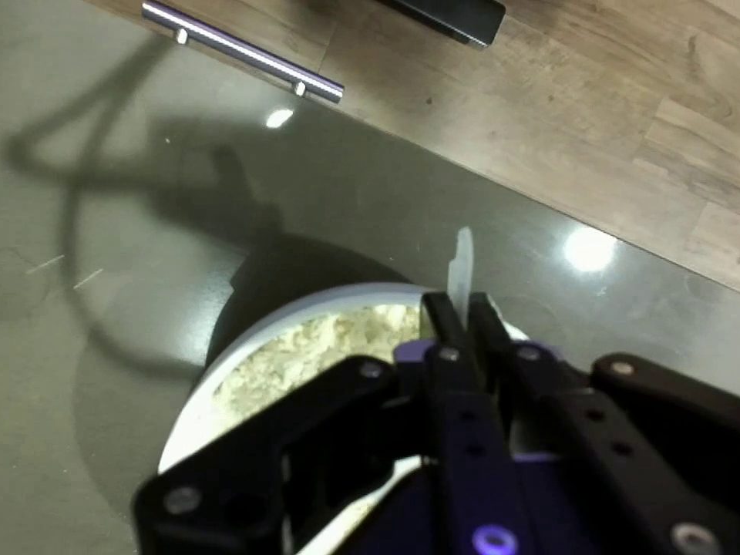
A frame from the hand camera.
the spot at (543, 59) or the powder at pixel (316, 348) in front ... The powder at pixel (316, 348).
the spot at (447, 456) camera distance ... 8.7 centimetres.
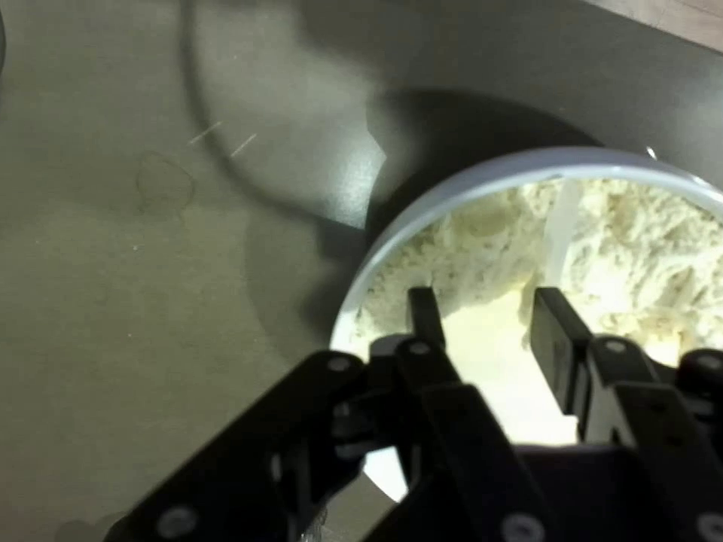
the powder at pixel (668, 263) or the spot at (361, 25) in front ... The powder at pixel (668, 263).
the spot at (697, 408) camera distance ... 11.1 centimetres.
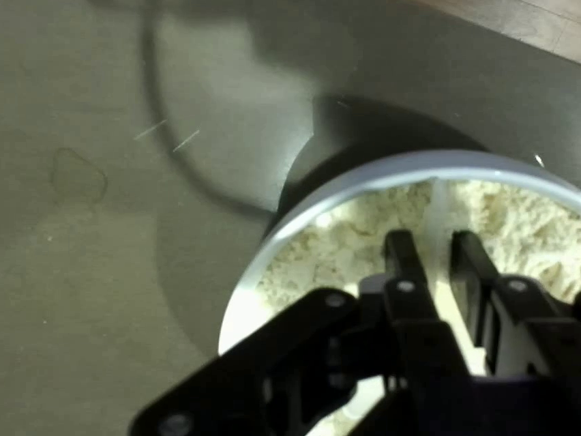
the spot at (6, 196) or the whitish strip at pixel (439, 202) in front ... The whitish strip at pixel (439, 202).
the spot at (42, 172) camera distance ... 24.3 centimetres.
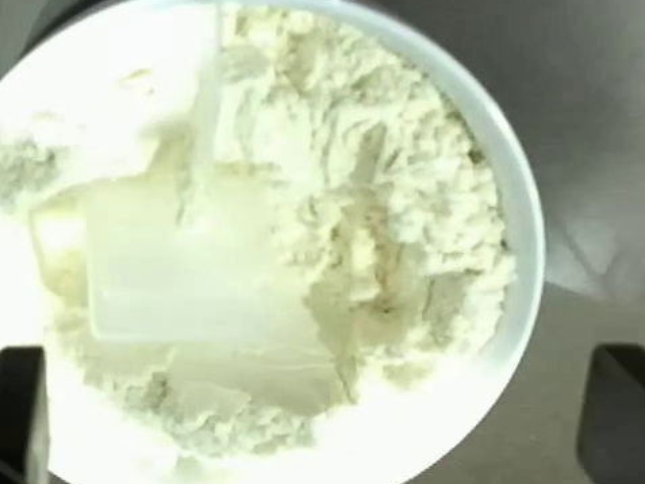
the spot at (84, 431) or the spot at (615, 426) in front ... The spot at (615, 426).
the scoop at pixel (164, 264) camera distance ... 26.5 centimetres.
